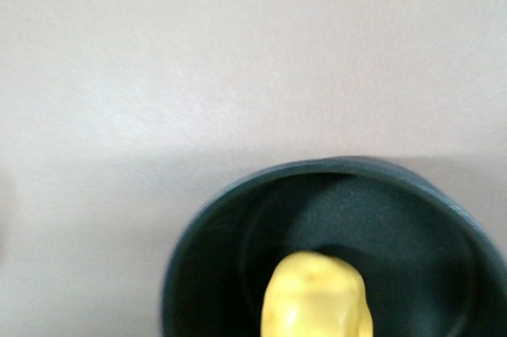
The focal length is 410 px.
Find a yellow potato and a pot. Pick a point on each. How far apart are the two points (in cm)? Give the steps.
Yellow potato: at (317, 331), depth ≈ 22.8 cm
Pot: at (200, 267), depth ≈ 22.2 cm
Offset in the image plane ≈ 7.3 cm
Depth offset = 22.8 − 22.2 = 0.6 cm
Total distance = √(offset in the image plane² + depth offset²) = √(7.3² + 0.6²) = 7.3 cm
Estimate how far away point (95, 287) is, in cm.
31.6
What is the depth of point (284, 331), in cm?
23.0
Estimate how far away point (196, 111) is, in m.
0.268
